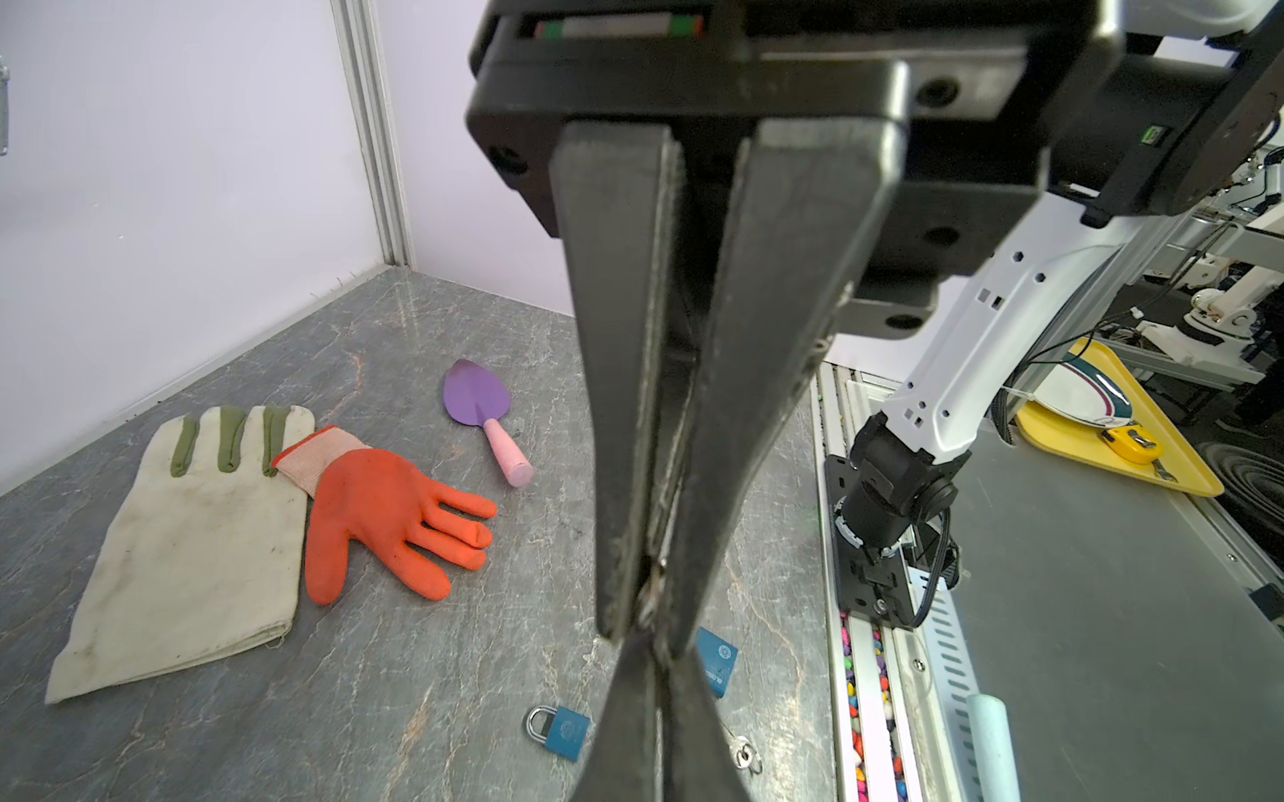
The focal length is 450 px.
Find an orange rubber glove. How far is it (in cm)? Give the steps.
Location: (382, 514)
Edges: (310, 520), (483, 549)
Apparent size = sqrt((483 - 310)^2 + (549 - 520)^2) = 175 px
True size ≈ 15.1 cm
Depth = focal length * true size / apparent size = 450 * 15.1 / 175 = 38.8 cm
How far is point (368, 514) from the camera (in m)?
0.40
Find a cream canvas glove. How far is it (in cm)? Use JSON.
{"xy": [180, 541], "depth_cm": 36.1}
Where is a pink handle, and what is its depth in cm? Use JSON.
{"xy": [509, 455], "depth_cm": 45.3}
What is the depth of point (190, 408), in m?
0.47
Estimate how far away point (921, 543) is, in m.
0.47
